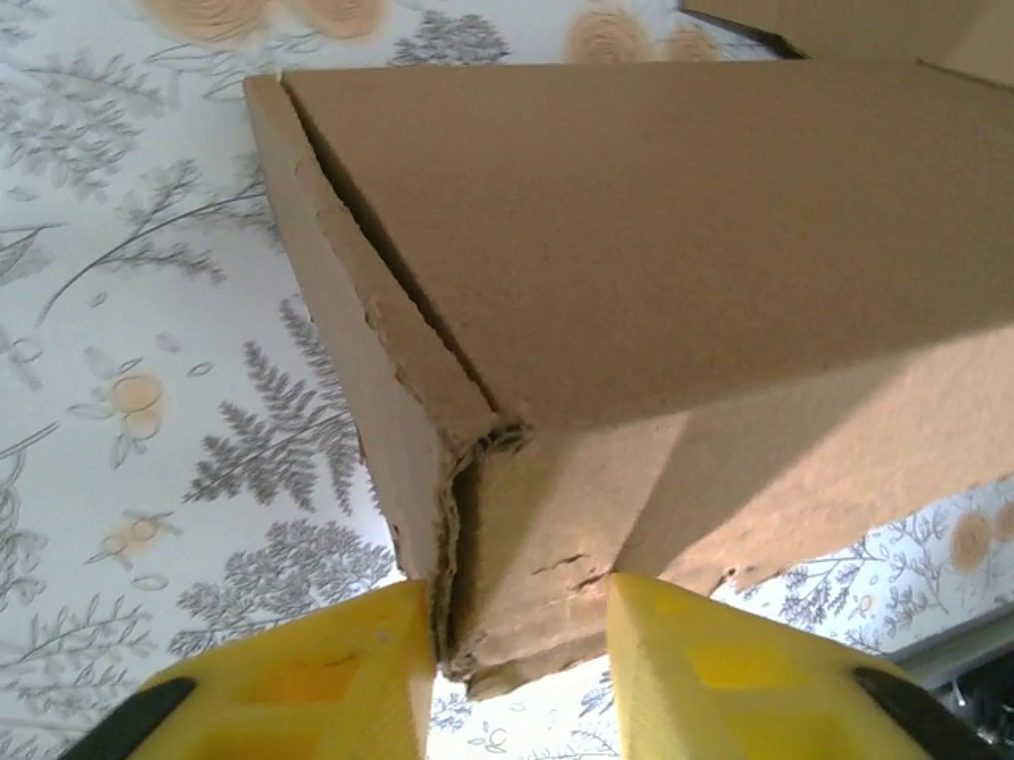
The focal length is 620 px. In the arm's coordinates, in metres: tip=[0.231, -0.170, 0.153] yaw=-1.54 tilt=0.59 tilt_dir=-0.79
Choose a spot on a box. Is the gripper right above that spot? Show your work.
Box: at (666, 239)
Spot straight below the gripper: (350, 458)
Error right in the picture ≈ 0.031 m
Error up in the picture ≈ 0.058 m
Picture right, in the arm's axes = (cos(yaw), sin(yaw)) = (cos(-1.54), sin(-1.54)) = (0.031, -1.000)
Picture up, in the arm's axes = (-sin(yaw), cos(yaw)) = (1.000, 0.031)
Move = error right × picture right + error up × picture up = 0.031 × (0.031, -1.000) + 0.058 × (1.000, 0.031) = (0.059, -0.029) m
New position = tip + move = (0.231, -0.170) + (0.059, -0.029) = (0.290, -0.199) m
Length of the move = √(0.059² + (-0.029)²) = 0.066 m
Lined up (within 0.02 m)? 0.066 ≥ 0.02, so no
